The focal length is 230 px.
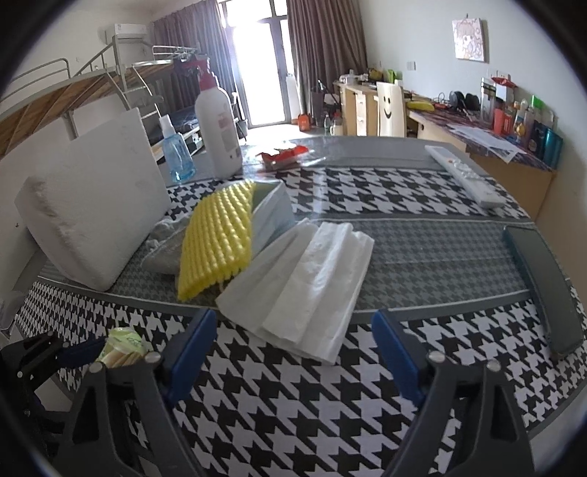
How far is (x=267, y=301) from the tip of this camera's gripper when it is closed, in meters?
0.036

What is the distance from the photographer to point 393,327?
0.090 meters

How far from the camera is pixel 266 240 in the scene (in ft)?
0.584

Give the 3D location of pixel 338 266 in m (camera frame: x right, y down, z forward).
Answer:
(0.034, 0.013, 0.169)

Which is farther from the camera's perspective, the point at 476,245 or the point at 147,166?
the point at 147,166

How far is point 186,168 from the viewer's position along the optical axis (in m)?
0.364

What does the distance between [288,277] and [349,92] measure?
251.1cm

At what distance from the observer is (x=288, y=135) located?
2.915 metres

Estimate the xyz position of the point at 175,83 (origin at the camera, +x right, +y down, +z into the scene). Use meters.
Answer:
(-2.048, -2.866, 2.669)

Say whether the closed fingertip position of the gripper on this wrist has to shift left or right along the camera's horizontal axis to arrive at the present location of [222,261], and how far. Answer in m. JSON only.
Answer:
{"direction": "left", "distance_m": 0.044}

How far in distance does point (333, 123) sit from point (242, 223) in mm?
2837

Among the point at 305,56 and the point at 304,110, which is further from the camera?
the point at 304,110

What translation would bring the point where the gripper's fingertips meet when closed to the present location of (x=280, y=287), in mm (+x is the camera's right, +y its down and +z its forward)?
(-11, -9, 37)

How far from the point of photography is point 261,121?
3.444m

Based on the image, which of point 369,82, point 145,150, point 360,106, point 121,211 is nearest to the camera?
point 121,211

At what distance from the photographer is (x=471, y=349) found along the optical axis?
11.1 cm

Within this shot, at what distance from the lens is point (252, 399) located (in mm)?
115

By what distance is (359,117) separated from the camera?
5.391ft

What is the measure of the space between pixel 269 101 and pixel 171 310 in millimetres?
3977

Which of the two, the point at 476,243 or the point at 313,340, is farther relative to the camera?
the point at 476,243

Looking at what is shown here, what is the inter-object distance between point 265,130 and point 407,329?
3.786 metres

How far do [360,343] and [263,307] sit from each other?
71 mm

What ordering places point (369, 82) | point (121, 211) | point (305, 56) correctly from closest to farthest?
point (121, 211)
point (369, 82)
point (305, 56)

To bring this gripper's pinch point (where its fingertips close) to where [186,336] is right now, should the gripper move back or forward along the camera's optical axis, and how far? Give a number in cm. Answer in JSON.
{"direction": "back", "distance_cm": 4.6}

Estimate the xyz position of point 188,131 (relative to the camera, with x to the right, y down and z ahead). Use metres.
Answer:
(-1.415, -1.599, 2.478)

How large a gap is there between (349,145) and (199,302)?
36.6 centimetres

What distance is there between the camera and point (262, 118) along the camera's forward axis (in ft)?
11.187
